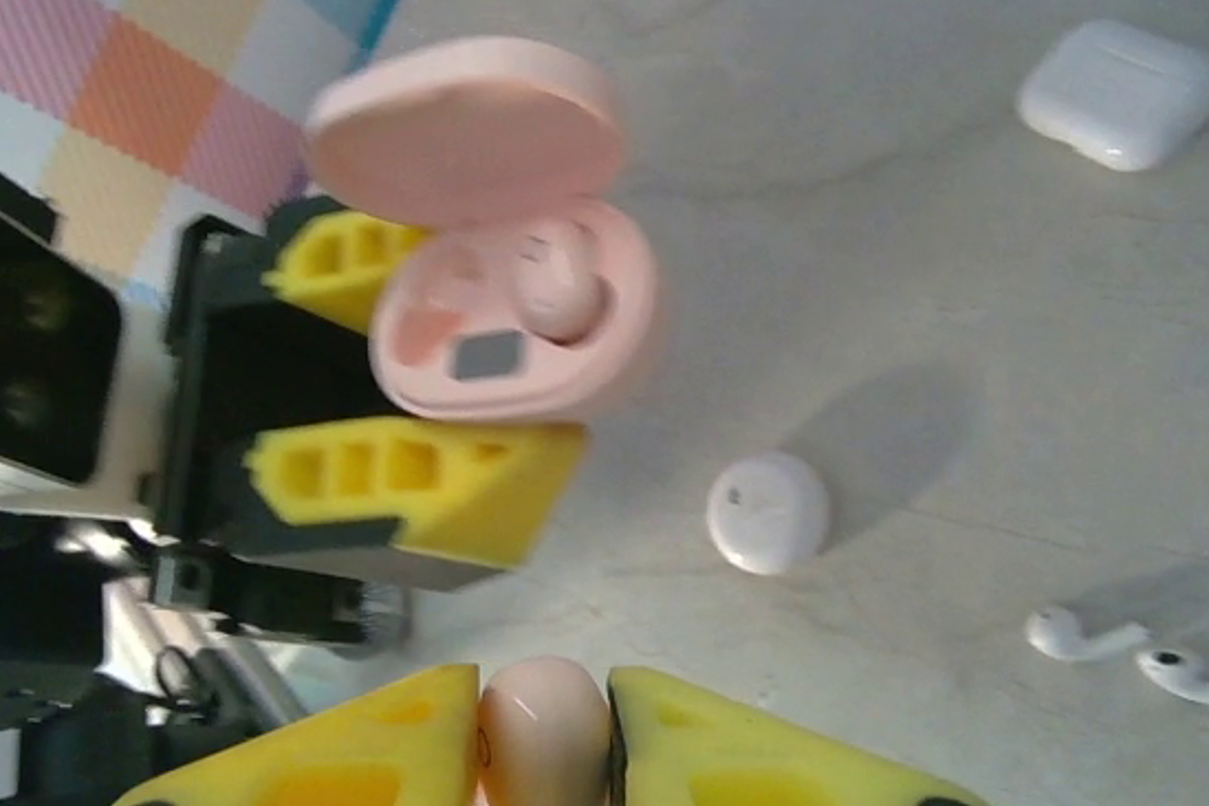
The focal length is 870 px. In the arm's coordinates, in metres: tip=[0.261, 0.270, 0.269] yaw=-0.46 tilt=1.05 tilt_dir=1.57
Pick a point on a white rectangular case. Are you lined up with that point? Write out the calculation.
White rectangular case: pixel (1124, 93)
Spot straight below the gripper: (547, 712)
Gap right in the picture ≈ 0.082 m
Gap up in the picture ≈ 0.211 m
Picture right, in the arm's axes = (cos(yaw), sin(yaw)) = (cos(-0.46), sin(-0.46)) = (0.896, -0.444)
Picture up, in the arm's axes = (-sin(yaw), cos(yaw)) = (0.444, 0.896)
Move = gap right * picture right + gap up * picture up = 0.082 * (0.896, -0.444) + 0.211 * (0.444, 0.896) = (0.167, 0.153) m
New position = tip + move = (0.261, 0.270) + (0.167, 0.153) = (0.428, 0.423) m
Length of the move = sqrt(0.167^2 + 0.153^2) = 0.226 m
Lined up (within 0.02 m)? 0.226 >= 0.02, so no
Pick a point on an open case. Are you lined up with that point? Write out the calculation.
Open case: pixel (512, 307)
Spot straight below the gripper: (547, 712)
Gap right in the picture ≈ -0.024 m
Gap up in the picture ≈ 0.069 m
Picture right, in the arm's axes = (cos(yaw), sin(yaw)) = (cos(-0.46), sin(-0.46)) = (0.896, -0.444)
Picture up, in the arm's axes = (-sin(yaw), cos(yaw)) = (0.444, 0.896)
Move = gap right * picture right + gap up * picture up = -0.024 * (0.896, -0.444) + 0.069 * (0.444, 0.896) = (0.009, 0.072) m
New position = tip + move = (0.261, 0.270) + (0.009, 0.072) = (0.270, 0.342) m
Length of the move = sqrt(0.009^2 + 0.072^2) = 0.073 m
Lined up (within 0.02 m)? 0.073 >= 0.02, so no
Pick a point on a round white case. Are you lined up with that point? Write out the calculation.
Round white case: pixel (767, 514)
Spot straight below the gripper: (547, 712)
Gap right in the picture ≈ -0.071 m (as if seen from straight overhead; perspective puts the point's pixel right of the landing spot)
Gap up in the picture ≈ 0.089 m
Picture right, in the arm's axes = (cos(yaw), sin(yaw)) = (cos(-0.46), sin(-0.46)) = (0.896, -0.444)
Picture up, in the arm's axes = (-sin(yaw), cos(yaw)) = (0.444, 0.896)
Move = gap right * picture right + gap up * picture up = -0.071 * (0.896, -0.444) + 0.089 * (0.444, 0.896) = (-0.024, 0.111) m
New position = tip + move = (0.261, 0.270) + (-0.024, 0.111) = (0.237, 0.381) m
Length of the move = sqrt((-0.024)^2 + 0.111^2) = 0.114 m
Lined up (within 0.02 m)? 0.114 >= 0.02, so no
